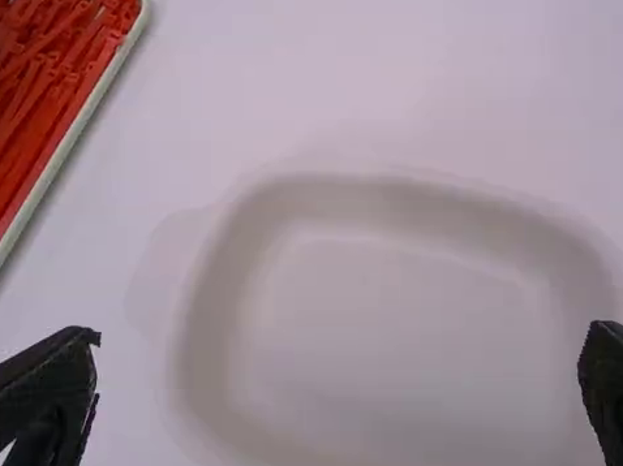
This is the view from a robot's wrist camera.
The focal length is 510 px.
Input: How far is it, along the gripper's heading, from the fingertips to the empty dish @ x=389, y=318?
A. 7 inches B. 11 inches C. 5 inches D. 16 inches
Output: C. 5 inches
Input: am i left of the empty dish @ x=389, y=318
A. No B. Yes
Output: B. Yes
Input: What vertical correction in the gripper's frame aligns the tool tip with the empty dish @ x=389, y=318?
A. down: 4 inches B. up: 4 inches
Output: A. down: 4 inches
